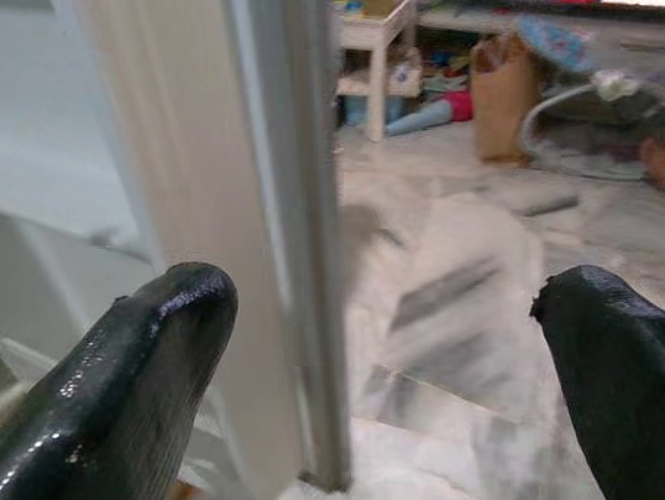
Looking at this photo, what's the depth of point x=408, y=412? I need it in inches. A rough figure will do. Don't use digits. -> Thirty-seven inches
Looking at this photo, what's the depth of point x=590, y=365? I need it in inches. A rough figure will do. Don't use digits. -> Three inches
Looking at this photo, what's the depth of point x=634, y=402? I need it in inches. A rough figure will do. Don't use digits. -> Three inches
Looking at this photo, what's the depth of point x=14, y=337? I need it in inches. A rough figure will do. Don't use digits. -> Twenty-five inches
